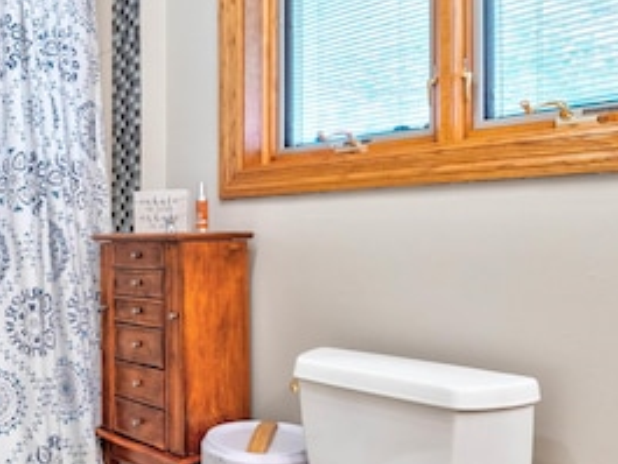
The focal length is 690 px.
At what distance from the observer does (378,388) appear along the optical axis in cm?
144

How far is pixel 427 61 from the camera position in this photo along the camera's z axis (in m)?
1.80

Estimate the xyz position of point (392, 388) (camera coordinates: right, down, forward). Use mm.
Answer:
(153, 308, 1415)

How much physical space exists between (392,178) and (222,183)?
58 cm

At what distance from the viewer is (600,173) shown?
4.81 ft

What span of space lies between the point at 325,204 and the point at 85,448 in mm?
998

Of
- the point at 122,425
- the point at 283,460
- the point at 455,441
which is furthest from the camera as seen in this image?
the point at 122,425

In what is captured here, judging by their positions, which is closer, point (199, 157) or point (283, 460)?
point (283, 460)

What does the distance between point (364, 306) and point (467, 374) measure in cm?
37

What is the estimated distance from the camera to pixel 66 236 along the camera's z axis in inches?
76.9

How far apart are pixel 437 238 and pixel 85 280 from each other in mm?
1028

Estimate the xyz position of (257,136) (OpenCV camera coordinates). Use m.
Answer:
(-0.16, -0.29, 2.07)

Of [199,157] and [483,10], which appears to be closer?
[483,10]

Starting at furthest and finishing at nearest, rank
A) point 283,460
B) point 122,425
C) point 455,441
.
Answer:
point 122,425 → point 283,460 → point 455,441

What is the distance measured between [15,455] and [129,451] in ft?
1.04

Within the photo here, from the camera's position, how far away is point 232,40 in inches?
79.9

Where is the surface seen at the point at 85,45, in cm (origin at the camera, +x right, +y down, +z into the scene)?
(-71, -59, 208)

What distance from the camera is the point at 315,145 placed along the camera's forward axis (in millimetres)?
2014

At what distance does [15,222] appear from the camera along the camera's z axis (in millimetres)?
1819

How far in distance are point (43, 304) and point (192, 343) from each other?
47 cm

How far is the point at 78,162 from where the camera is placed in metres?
2.02

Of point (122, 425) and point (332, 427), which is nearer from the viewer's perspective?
point (332, 427)

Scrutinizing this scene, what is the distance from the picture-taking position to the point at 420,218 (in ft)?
5.55
